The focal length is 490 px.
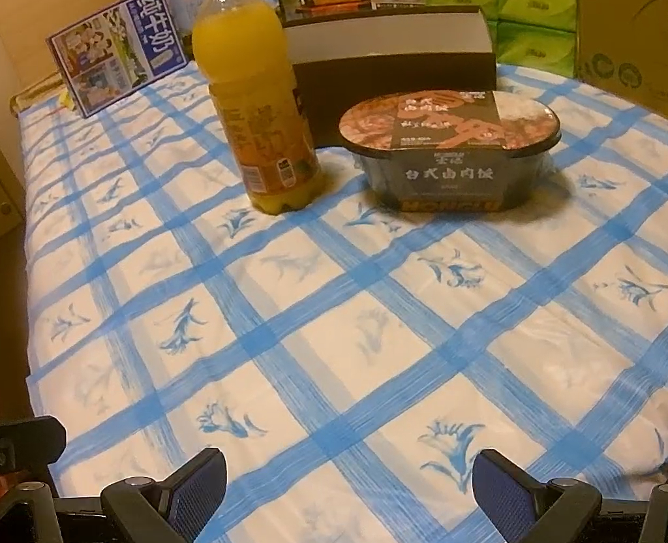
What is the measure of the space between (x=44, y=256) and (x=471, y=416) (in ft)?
1.85

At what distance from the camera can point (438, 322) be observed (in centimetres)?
37.4

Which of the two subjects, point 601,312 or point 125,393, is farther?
point 125,393

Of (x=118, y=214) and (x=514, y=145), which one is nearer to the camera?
(x=514, y=145)

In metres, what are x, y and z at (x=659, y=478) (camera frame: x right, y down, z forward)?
(0.219, 0.131, 0.251)

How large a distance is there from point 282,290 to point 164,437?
165 mm

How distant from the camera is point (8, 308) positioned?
1337 mm

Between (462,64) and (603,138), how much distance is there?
204 millimetres

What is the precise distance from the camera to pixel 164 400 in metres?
0.37

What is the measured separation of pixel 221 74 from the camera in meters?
0.43

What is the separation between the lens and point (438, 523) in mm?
258

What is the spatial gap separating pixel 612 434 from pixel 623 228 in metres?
0.23

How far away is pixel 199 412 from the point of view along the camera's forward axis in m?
0.35

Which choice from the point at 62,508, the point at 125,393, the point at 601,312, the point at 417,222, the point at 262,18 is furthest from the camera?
the point at 417,222

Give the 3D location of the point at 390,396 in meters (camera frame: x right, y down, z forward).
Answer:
(0.040, 0.088, 0.334)

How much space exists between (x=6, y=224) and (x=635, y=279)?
2.13 metres

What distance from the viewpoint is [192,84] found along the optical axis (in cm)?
94.1

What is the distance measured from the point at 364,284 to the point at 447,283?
2.78 inches

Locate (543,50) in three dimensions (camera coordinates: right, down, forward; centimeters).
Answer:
(32.7, -36.5, 67.4)

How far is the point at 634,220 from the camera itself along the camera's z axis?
41.5cm

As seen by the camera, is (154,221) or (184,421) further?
(154,221)

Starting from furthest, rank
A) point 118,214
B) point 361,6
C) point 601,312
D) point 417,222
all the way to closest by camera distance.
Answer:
1. point 361,6
2. point 118,214
3. point 417,222
4. point 601,312

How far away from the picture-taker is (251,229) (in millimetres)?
514
